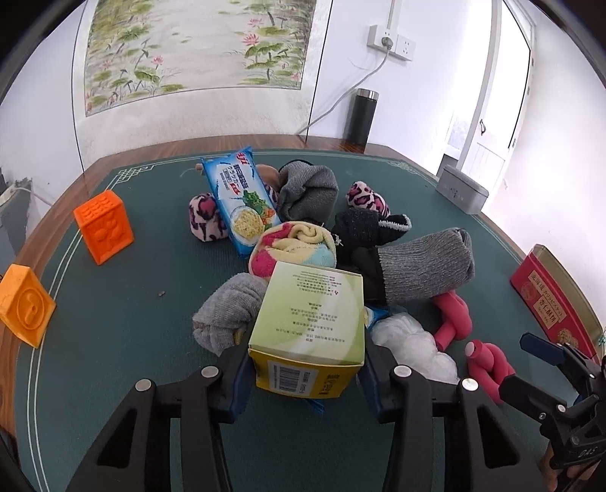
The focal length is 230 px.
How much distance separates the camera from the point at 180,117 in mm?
477

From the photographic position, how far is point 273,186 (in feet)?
0.816

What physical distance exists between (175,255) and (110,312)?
0.087m

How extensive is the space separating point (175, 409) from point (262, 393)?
7.7 cm

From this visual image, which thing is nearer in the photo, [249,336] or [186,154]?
[249,336]

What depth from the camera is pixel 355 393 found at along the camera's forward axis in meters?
0.137

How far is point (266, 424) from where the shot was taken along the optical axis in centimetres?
11.5

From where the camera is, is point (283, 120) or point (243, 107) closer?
point (243, 107)

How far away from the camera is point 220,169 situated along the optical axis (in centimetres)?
17.9

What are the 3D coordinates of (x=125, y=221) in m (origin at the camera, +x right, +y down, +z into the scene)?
(-0.187, -0.046, 0.185)

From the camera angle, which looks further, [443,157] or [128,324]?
[443,157]

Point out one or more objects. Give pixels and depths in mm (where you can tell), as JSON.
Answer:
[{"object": "grey sock", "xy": [231, 314], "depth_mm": 123}, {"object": "green felt table", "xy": [114, 379]}, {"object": "green-and-yellow carton", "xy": [309, 333], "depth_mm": 89}]

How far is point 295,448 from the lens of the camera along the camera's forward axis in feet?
0.349

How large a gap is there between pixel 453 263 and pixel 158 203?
345 millimetres

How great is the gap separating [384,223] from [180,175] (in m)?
0.337

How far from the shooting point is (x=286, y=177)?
25.8 cm

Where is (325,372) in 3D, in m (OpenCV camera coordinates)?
(0.007, 0.042, 0.085)

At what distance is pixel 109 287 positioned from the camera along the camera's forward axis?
15.8cm
